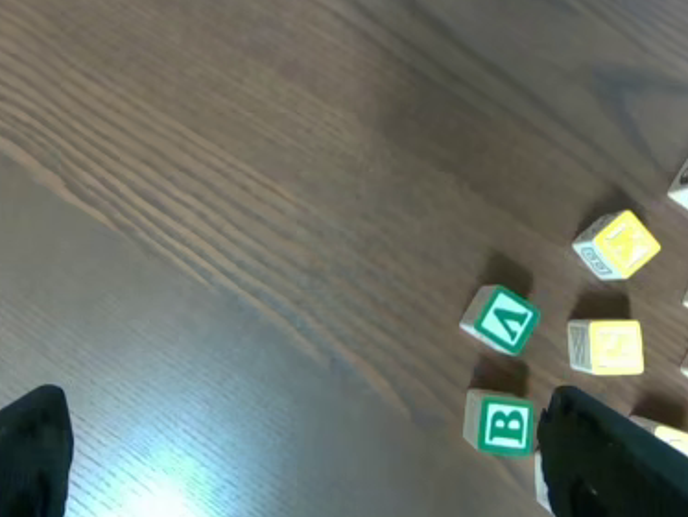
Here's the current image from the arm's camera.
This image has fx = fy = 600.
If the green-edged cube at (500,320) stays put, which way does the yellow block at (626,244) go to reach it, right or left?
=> left
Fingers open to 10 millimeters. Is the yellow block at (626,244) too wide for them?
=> Yes.
